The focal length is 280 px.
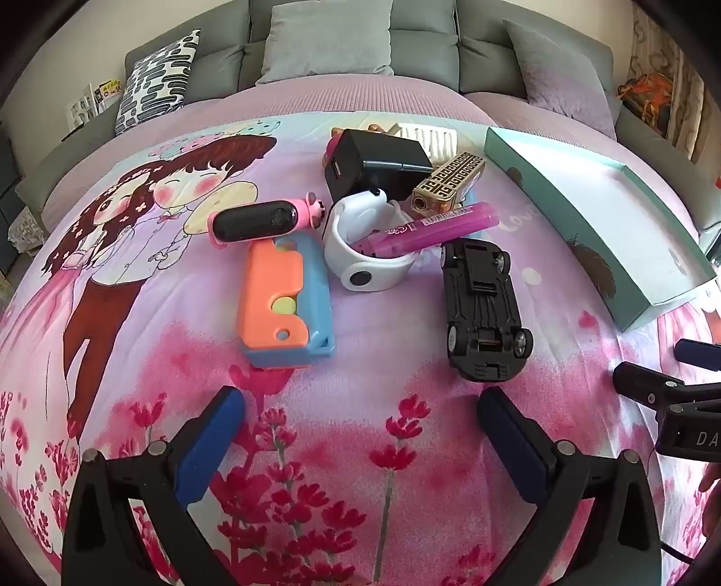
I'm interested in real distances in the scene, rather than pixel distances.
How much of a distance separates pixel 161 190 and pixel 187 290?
16.7 centimetres

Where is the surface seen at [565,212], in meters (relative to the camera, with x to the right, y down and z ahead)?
(0.146, -0.070, 0.148)

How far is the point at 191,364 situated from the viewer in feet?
0.37

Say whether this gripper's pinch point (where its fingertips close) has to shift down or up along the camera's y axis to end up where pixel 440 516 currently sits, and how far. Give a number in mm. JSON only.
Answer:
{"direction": "down", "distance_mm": 38}

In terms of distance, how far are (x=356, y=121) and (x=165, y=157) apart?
26.0 centimetres

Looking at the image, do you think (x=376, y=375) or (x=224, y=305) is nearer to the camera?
(x=376, y=375)

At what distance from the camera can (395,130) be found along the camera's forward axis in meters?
0.16

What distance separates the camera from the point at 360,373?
0.11 metres

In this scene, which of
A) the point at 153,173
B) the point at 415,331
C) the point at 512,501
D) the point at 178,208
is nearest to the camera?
the point at 512,501

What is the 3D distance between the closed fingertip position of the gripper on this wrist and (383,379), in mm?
24

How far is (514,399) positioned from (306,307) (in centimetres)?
9.7

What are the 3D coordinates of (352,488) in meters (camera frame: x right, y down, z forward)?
(-0.002, 0.062, 0.083)

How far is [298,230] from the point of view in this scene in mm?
138

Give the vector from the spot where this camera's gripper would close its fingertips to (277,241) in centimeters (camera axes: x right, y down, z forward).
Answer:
(-4.1, -6.9, 0.1)

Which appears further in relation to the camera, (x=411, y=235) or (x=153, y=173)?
(x=153, y=173)

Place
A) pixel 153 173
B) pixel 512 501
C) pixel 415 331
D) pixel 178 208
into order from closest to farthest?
pixel 512 501, pixel 415 331, pixel 178 208, pixel 153 173

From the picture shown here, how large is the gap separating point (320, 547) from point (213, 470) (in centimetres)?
4.5

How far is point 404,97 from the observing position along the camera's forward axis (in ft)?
1.32

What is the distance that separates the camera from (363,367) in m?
0.11

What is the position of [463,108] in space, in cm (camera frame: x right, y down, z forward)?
(19.5, -38.0, 39.2)

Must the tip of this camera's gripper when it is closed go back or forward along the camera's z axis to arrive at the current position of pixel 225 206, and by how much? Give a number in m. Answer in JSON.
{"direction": "forward", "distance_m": 0.057}

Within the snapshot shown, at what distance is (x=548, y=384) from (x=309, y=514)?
0.11 meters

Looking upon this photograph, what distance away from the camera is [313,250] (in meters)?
0.13

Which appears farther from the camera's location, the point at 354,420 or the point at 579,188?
the point at 579,188

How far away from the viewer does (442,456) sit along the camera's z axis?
8.9cm

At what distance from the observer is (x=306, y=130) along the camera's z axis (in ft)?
0.88

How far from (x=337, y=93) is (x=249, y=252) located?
1.575 ft
